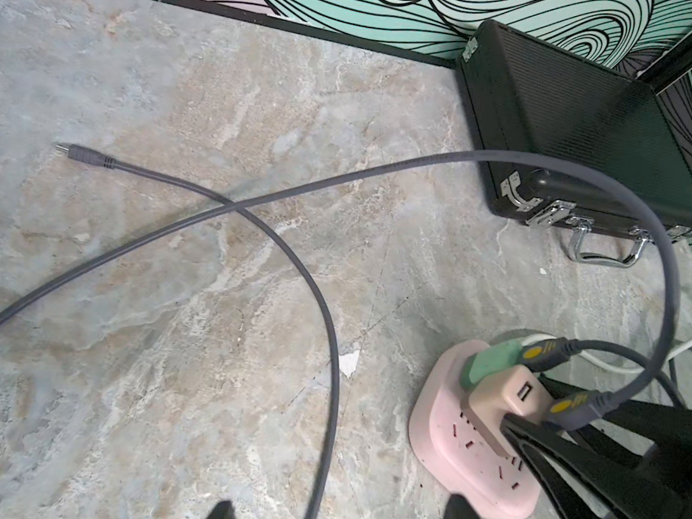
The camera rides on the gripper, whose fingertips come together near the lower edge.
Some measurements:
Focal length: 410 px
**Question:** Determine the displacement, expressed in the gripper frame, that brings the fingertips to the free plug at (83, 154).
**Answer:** Left by 17 cm, up by 3 cm and forward by 22 cm.

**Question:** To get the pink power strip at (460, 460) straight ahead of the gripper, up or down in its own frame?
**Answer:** Down.

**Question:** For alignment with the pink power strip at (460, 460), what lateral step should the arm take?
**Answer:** Right by 8 cm.

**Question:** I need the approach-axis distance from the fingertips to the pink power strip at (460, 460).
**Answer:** Roughly 13 cm.

